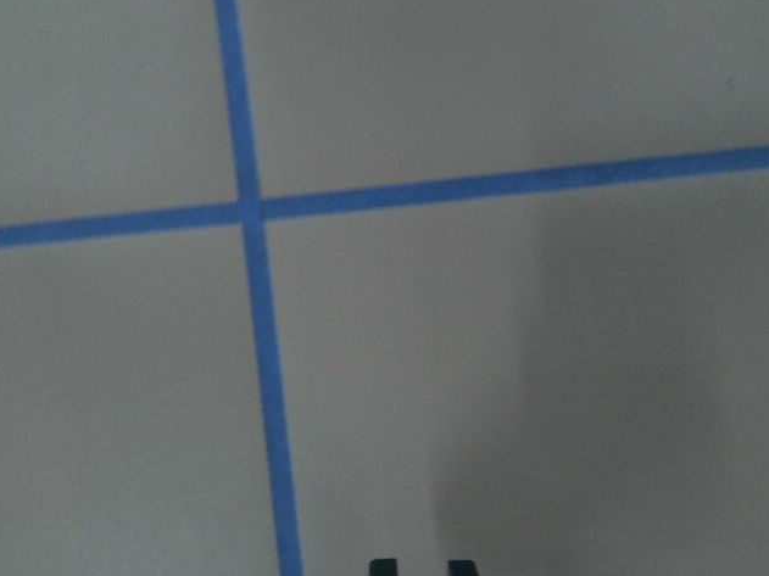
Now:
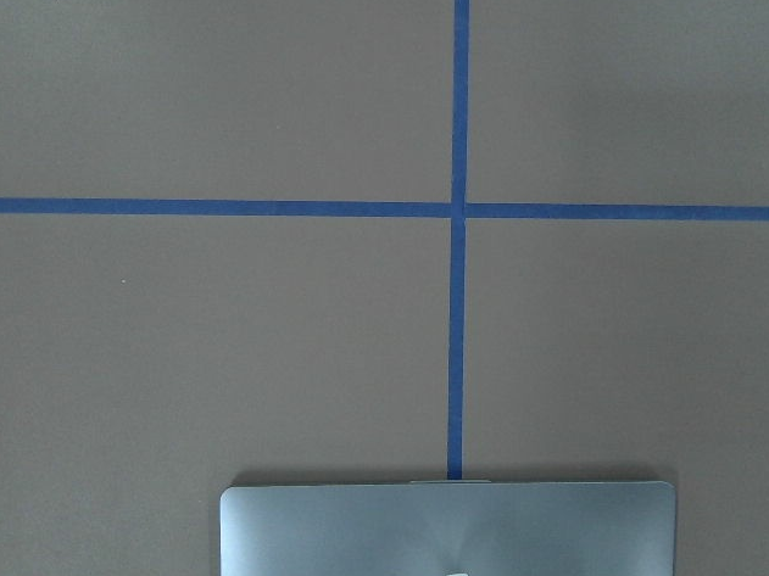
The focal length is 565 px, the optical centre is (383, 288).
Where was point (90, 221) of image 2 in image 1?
out of view
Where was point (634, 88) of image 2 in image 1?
out of view
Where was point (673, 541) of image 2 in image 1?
out of view
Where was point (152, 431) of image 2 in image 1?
out of view
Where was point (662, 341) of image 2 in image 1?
out of view
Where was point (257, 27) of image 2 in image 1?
out of view
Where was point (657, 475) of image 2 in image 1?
out of view
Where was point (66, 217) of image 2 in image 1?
out of view
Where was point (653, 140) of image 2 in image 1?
out of view
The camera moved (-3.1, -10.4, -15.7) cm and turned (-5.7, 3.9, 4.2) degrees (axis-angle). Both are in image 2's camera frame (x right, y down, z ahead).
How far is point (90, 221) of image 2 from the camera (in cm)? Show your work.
Same point in image 1: out of view, so can't triangulate
Depth ~ 37.5 cm
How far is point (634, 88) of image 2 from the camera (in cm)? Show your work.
Same point in image 1: out of view, so can't triangulate
Depth ~ 38.1 cm
